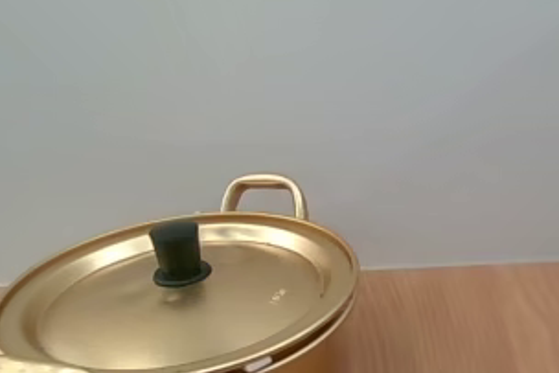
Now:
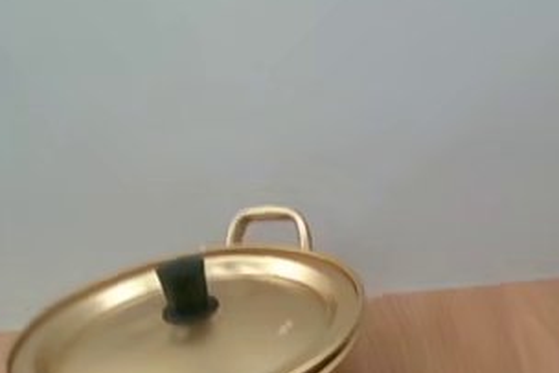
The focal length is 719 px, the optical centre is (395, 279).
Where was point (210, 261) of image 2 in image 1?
[204, 226]
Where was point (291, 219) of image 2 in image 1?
[287, 188]
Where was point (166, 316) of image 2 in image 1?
[157, 279]
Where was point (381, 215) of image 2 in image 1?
[378, 190]
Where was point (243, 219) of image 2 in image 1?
[239, 185]
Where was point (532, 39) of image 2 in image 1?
[540, 18]
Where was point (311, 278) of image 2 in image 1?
[305, 248]
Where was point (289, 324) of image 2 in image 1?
[282, 293]
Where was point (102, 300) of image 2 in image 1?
[91, 260]
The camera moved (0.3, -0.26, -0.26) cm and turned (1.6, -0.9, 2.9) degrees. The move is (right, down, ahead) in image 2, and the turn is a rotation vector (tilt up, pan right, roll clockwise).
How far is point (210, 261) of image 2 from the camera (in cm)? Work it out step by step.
In image 1: (204, 226)
Lens distortion: small
With the camera's turn undone = (204, 226) rotated by (-1.6, 0.9, -2.9) degrees = (214, 256)
Parallax in y = 256 - 261 = -5 px, too small to triangulate
Depth by eye ≈ 41.2 cm
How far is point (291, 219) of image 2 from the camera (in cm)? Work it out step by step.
In image 1: (287, 188)
Lens distortion: small
With the camera's turn undone = (287, 188) rotated by (-1.6, 0.9, -2.9) degrees = (295, 214)
Parallax in y = 214 - 219 = -5 px, too small to triangulate
Depth by eye ≈ 42.1 cm
